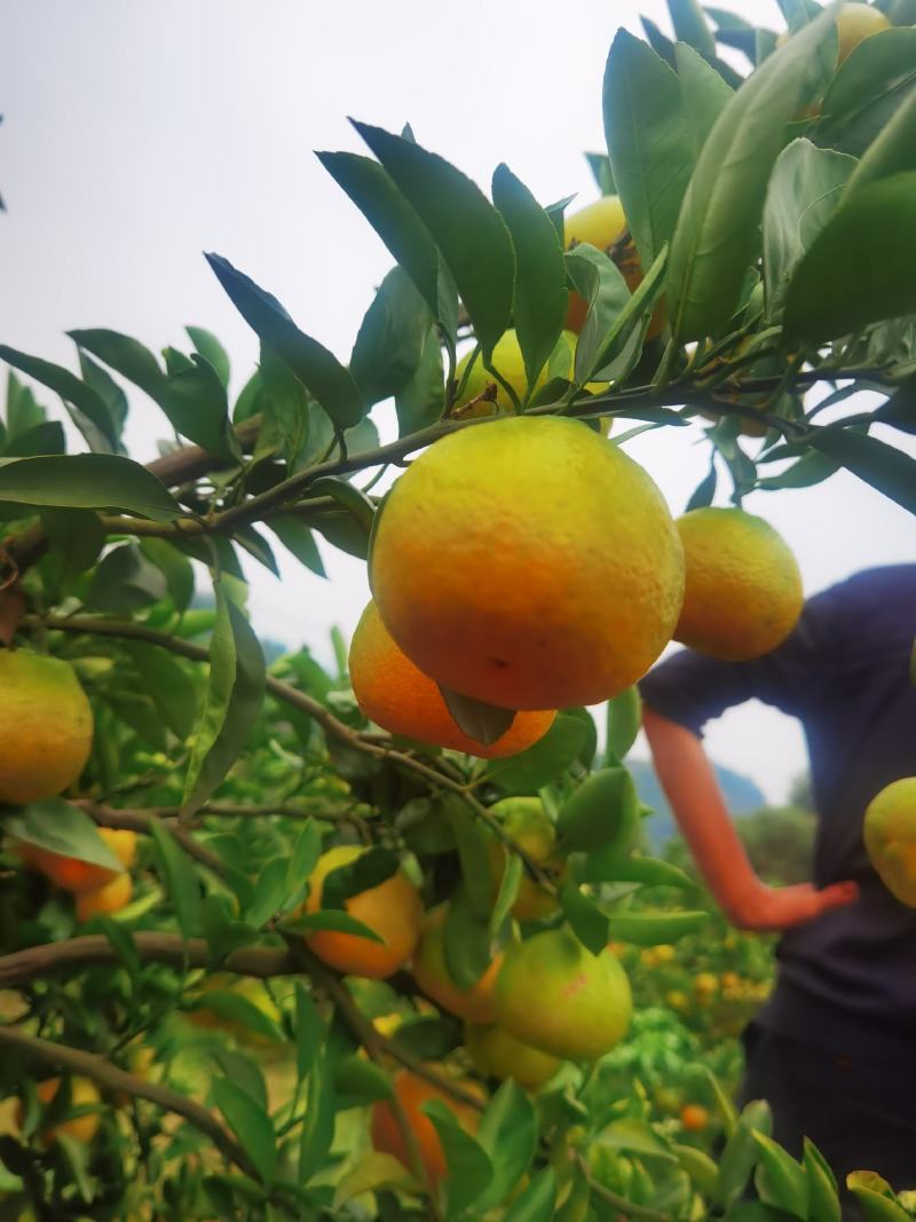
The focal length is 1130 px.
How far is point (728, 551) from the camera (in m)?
0.326
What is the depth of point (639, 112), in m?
0.279
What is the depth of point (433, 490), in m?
0.263
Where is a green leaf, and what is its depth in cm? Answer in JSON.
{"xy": [737, 184], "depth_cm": 25.9}
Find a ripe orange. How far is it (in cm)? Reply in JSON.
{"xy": [529, 564], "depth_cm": 25.6}
